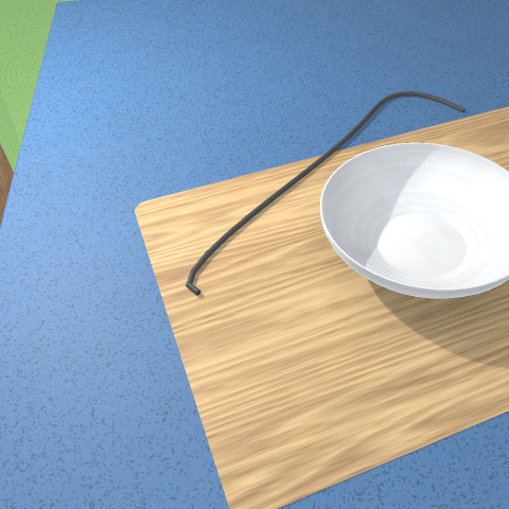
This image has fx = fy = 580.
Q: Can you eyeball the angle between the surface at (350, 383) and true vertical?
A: 90°
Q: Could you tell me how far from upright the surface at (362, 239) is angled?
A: 65°
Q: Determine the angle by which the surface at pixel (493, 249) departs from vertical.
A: 62°
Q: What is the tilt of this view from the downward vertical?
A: 44°
